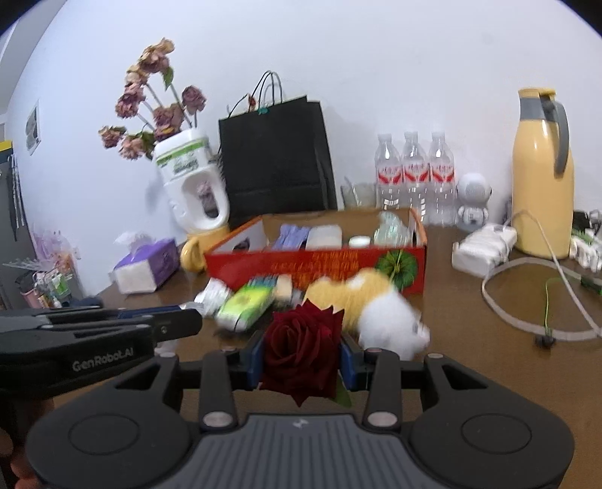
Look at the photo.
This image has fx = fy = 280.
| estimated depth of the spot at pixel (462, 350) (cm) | 23.9 |
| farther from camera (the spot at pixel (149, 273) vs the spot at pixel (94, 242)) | spot at pixel (94, 242) |
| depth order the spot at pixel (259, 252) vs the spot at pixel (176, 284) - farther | spot at pixel (176, 284) |
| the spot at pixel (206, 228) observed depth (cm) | 53.7 |
